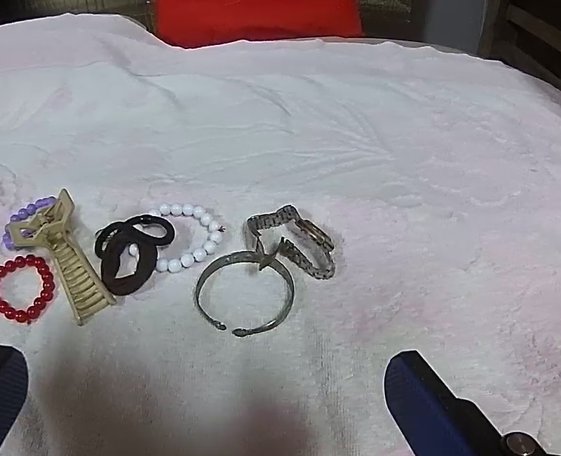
1. does the surface at (99, 365) sit further than 20 cm away from the lens
yes
2. i need the depth for the surface at (63, 163)
Give it in cm.
approx. 39.3 cm
3. Where along the depth axis is the surface at (413, 284), counting from the camera? Give it in cm.
approx. 28.4 cm
4. Can you tell if the surface at (238, 199) is closer to the camera than the surface at (35, 142)?
yes
5. Does the surface at (301, 117) appear closer to the camera than the surface at (54, 55) in this picture?
yes
6. What is the direct line distance between the surface at (35, 142) and the surface at (54, 55)? Give it in cm.
approx. 19.7 cm
7. Based on this photo, what's the distance between the surface at (63, 163) and the surface at (99, 365)? Give it in cm.
approx. 24.4 cm
